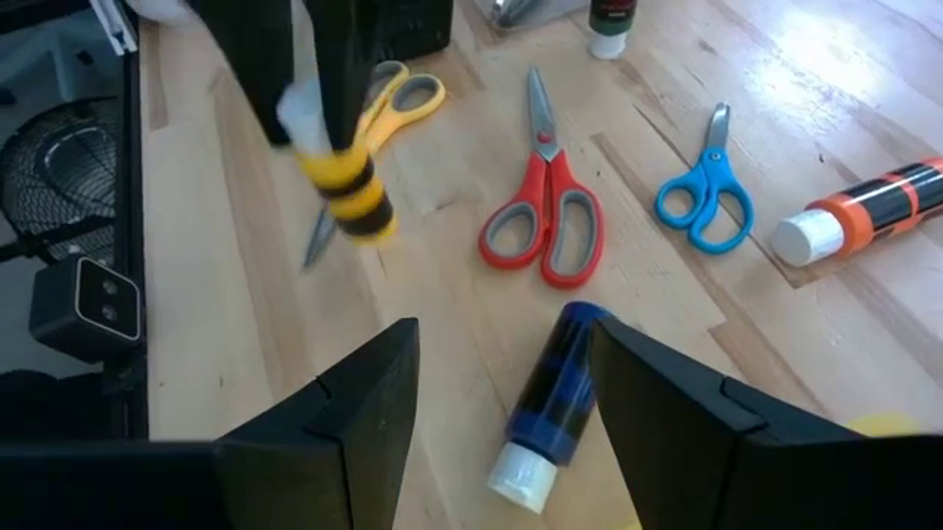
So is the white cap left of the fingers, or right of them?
Right

